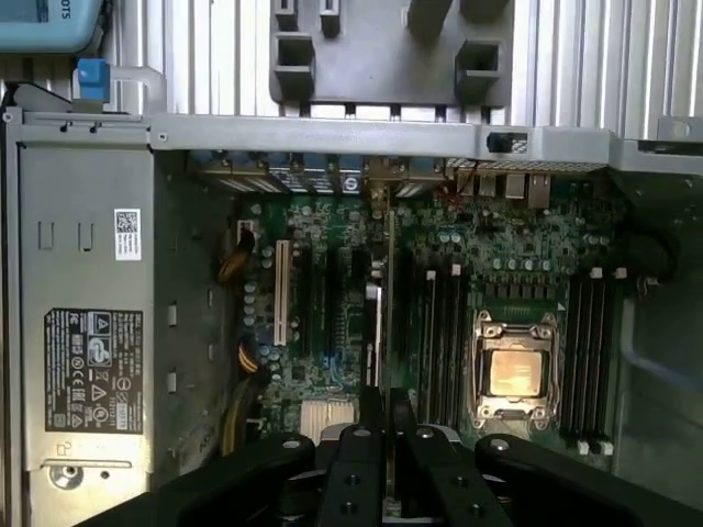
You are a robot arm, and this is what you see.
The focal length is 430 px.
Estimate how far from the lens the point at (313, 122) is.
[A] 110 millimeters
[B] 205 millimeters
B
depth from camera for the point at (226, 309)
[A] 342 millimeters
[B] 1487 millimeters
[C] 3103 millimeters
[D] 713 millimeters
A
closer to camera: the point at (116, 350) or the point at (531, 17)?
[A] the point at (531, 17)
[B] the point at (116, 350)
B
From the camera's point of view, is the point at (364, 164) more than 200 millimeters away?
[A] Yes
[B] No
A
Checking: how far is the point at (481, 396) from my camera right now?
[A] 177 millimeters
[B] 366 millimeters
B
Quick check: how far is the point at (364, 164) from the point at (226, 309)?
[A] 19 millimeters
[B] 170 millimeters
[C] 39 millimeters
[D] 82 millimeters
B
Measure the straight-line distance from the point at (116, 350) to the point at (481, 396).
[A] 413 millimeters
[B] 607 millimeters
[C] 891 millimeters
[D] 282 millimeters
D
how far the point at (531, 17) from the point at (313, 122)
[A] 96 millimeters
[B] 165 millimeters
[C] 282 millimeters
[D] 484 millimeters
C
